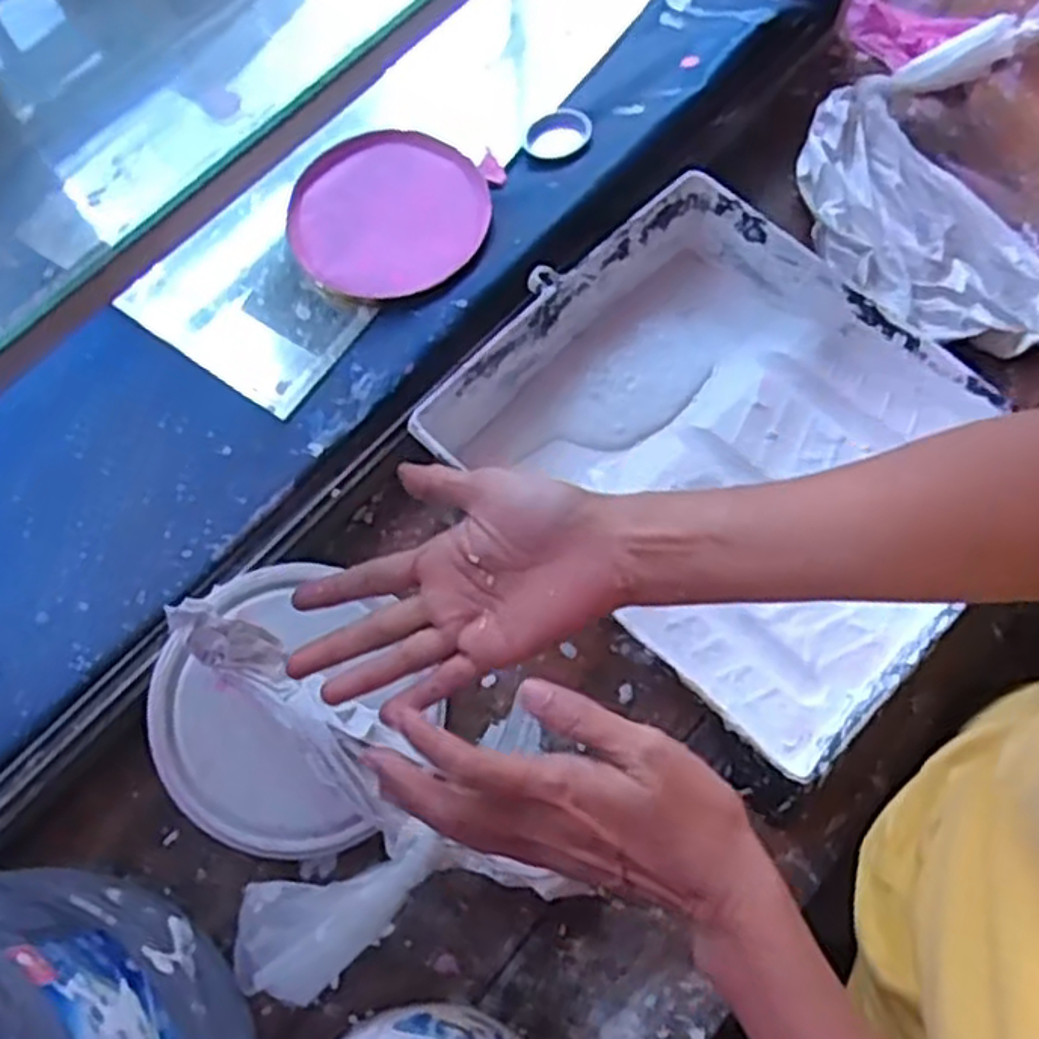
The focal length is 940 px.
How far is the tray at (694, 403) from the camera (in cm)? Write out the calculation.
Edges: (536, 279), (930, 646)
Real size ≈ 37.2 cm
Size in the image = √((930 - 536)² + (646 - 279)²) = 538 px
Depth = focal length × real size / size in the image = 940 × 37.2 / 538 = 65.0 cm
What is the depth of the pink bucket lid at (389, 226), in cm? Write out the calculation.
Edges: (287, 215), (491, 215)
Real size ≈ 15.5 cm
Size in the image = 491 - 287 = 204 px
Depth = focal length × real size / size in the image = 940 × 15.5 / 204 = 71.4 cm
